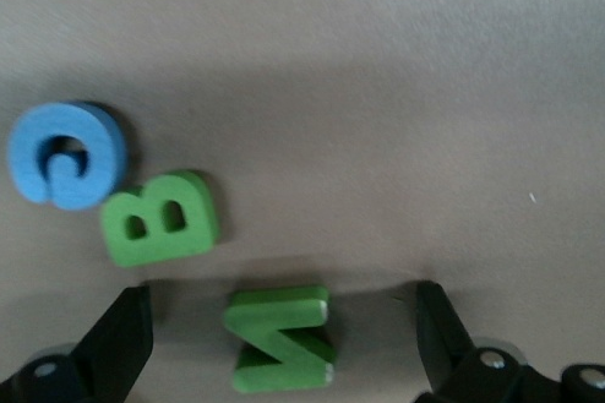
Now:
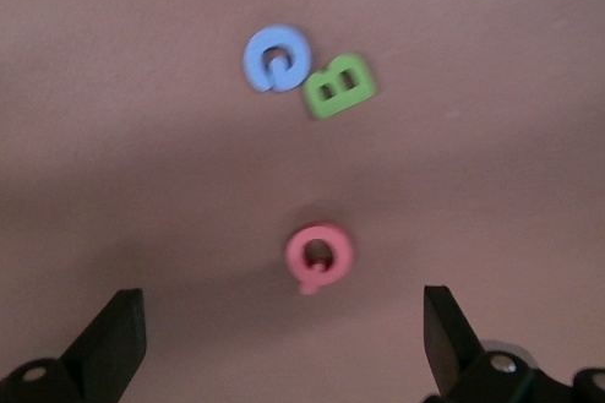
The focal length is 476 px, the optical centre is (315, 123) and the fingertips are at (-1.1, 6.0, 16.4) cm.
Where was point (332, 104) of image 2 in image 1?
[138, 251]
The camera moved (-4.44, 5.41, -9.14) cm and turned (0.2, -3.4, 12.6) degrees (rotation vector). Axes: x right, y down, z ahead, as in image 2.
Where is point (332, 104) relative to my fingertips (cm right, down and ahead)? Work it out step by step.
Same point in image 1: (138, 251)
Lens distortion: small
Without the rotation = (138, 251) rotated by (-0.2, 3.4, -12.6) degrees = (201, 282)
Parallax in y = 282 - 104 = 178 px
Pixels from centre = 282 - 123 = 159 px
Depth = (focal length * move down - pixels from centre * move ahead) / parallax = (476 * 5.41 - 159 * (-9.14)) / 178 = (2575.16 - (-1453.26)) / 178 = 4028.42 / 178 = 22.6 cm
Right of the camera = (x - centre x) * depth / focal length = (332 - 315) * 22.6 / 476 = 0.8 cm
Down from the camera = (y - centre y) * depth / focal length = (104 - 123) * 22.6 / 476 = -0.9 cm
Offset = (right, down, depth) - fingertips = (0.8, -0.9, 22.6) - (-1.1, 6.0, 16.4) = (1.9, -6.9, 6.2) cm
Is that point where the fingertips would close? no
